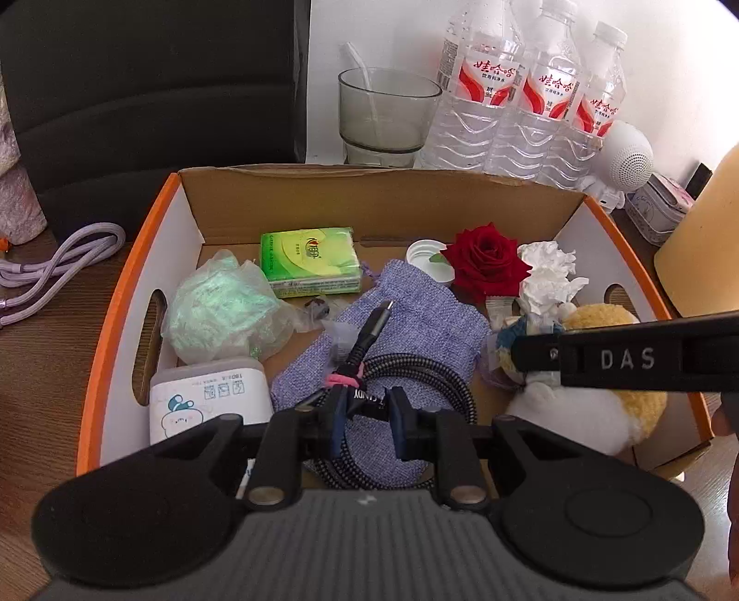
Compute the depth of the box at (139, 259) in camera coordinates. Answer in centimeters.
14.9 centimeters.
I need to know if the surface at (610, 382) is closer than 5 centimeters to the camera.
No.
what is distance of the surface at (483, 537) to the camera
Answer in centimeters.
4.7 centimeters.
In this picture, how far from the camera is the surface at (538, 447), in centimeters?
7.9 centimeters.
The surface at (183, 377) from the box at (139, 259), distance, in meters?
0.066 meters.
